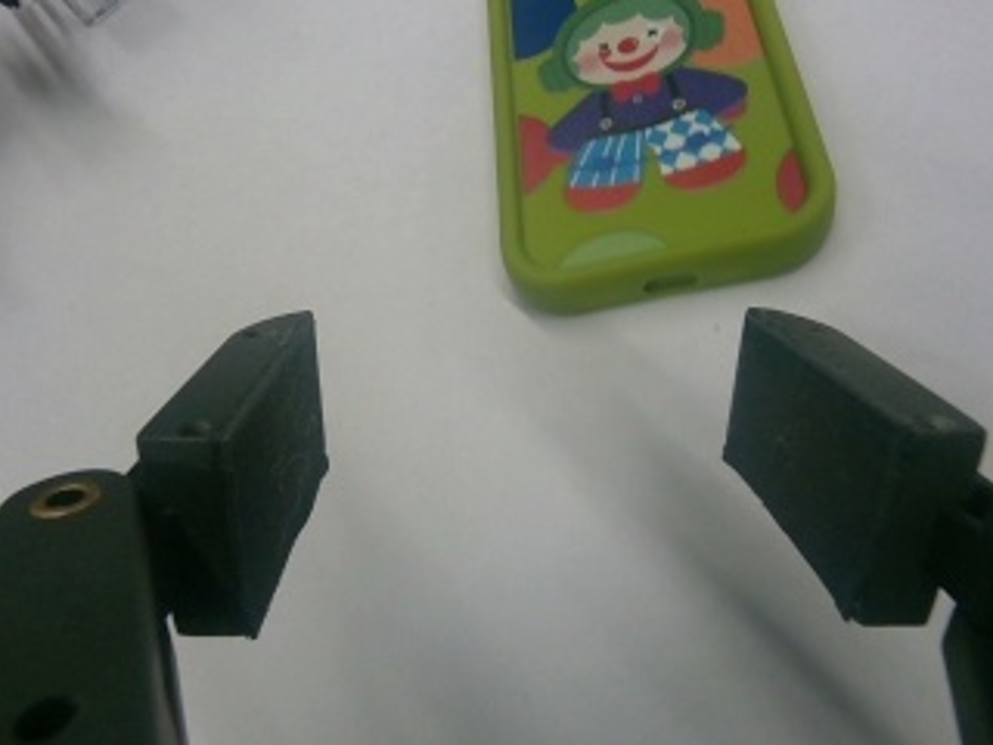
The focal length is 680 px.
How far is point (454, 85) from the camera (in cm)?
21.1
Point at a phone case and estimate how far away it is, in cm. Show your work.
Position in the image: (665, 172)
Endpoints: (500, 157), (819, 141)
Span in the image = sqrt((819 - 500)**2 + (157 - 141)**2) = 319 px
Actual span ~ 7.6 cm
Depth = focal length * actual span / span in the image = 680 * 7.6 / 319 = 16.2 cm
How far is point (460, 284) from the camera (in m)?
0.179
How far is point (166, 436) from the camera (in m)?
0.069
